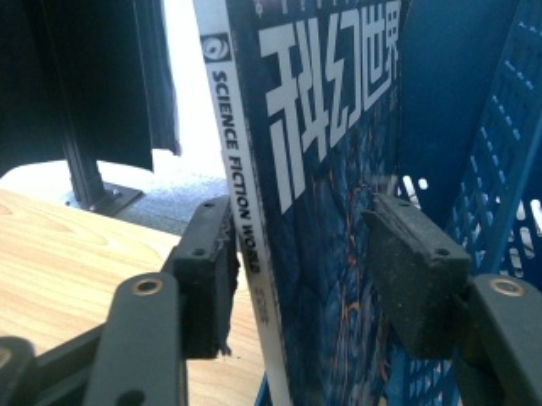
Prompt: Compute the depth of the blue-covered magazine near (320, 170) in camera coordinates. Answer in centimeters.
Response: around 11.5 centimeters

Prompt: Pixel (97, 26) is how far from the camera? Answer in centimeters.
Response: around 119.9 centimeters

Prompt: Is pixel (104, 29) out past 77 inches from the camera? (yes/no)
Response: no

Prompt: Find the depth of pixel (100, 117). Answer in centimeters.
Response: around 137.8 centimeters

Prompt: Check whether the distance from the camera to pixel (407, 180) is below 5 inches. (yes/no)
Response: no

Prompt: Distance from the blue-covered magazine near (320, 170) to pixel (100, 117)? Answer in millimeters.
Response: around 1456 millimeters

